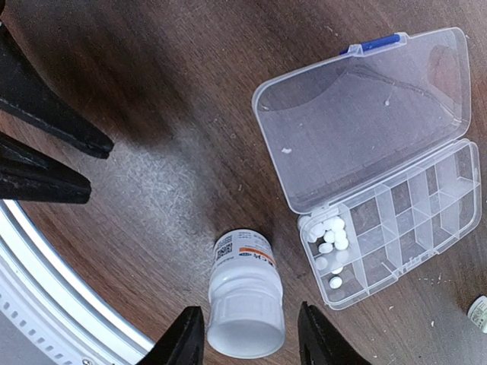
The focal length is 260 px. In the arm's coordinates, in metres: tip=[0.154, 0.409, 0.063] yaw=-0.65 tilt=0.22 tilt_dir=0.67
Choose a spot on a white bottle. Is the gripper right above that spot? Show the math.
White bottle: at (246, 328)
Spot straight below the gripper: (251, 318)
Offset right in the picture ≈ -0.003 m
Offset up in the picture ≈ 0.005 m (as if seen from straight overhead; perspective puts the point's pixel below the landing spot)
Picture right, in the arm's axes = (cos(yaw), sin(yaw)) = (cos(-0.65), sin(-0.65)) = (0.796, -0.605)
Picture up, in the arm's axes = (-sin(yaw), cos(yaw)) = (0.605, 0.796)
Move = offset right × picture right + offset up × picture up = -0.003 × (0.796, -0.605) + 0.005 × (0.605, 0.796) = (0.001, 0.006) m
Goal = tip + move = (0.154, 0.409) + (0.001, 0.006) = (0.155, 0.415) m
Distance to move = √(0.001² + 0.006²) = 0.006 m
Lined up (within 0.02 m)? 0.006 < 0.02, so yes
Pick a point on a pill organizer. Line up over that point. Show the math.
Pill organizer: at (364, 125)
Spot straight below the gripper: (251, 318)
Offset right in the picture ≈ 0.065 m
Offset up in the picture ≈ 0.073 m
Picture right, in the arm's axes = (cos(yaw), sin(yaw)) = (cos(-0.65), sin(-0.65)) = (0.796, -0.605)
Picture up, in the arm's axes = (-sin(yaw), cos(yaw)) = (0.605, 0.796)
Move = offset right × picture right + offset up × picture up = 0.065 × (0.796, -0.605) + 0.073 × (0.605, 0.796) = (0.096, 0.019) m
Goal = tip + move = (0.154, 0.409) + (0.096, 0.019) = (0.250, 0.428) m
Distance to move = √(0.096² + 0.019²) = 0.098 m
Lined up already (within 0.02 m)? 0.098 ≥ 0.02, so no
